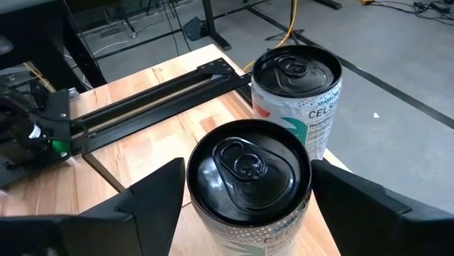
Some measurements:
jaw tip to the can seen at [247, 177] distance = 1.3 centimetres
